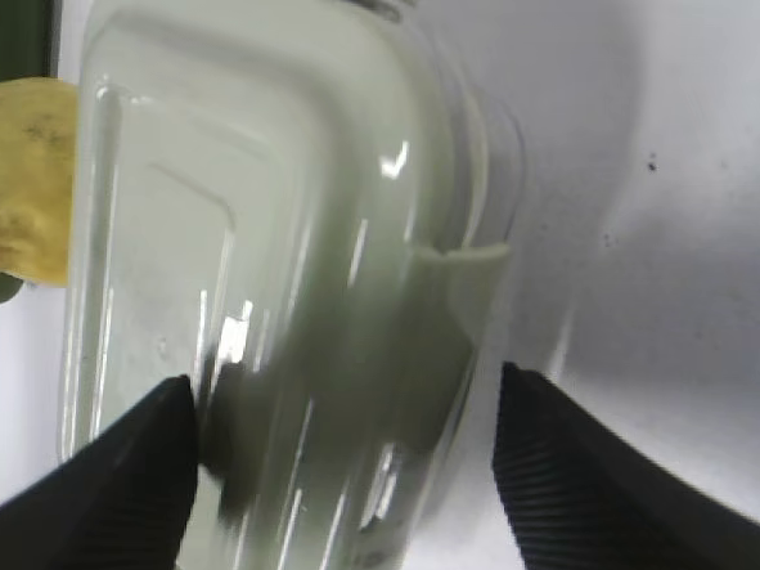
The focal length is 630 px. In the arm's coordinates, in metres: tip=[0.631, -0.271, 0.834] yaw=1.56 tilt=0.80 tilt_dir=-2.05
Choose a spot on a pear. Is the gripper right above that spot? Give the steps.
Pear: pixel (4, 180)
Going straight down, the gripper lands at: (348, 417)
Error right in the picture ≈ -0.124 m
Error up in the picture ≈ 0.050 m
Picture right, in the arm's axes = (cos(yaw), sin(yaw)) = (cos(1.56), sin(1.56)) = (0.011, 1.000)
Picture up, in the arm's axes = (-sin(yaw), cos(yaw)) = (-1.000, 0.011)
Move = error right · picture right + error up · picture up = -0.124 · (0.011, 1.000) + 0.050 · (-1.000, 0.011) = (-0.051, -0.123) m
Target = tip + move = (0.631, -0.271) + (-0.051, -0.123) = (0.580, -0.394) m
Length of the move = √((-0.051)² + (-0.123)²) = 0.133 m
Lined up (within 0.02 m)? 0.133 ≥ 0.02, so no
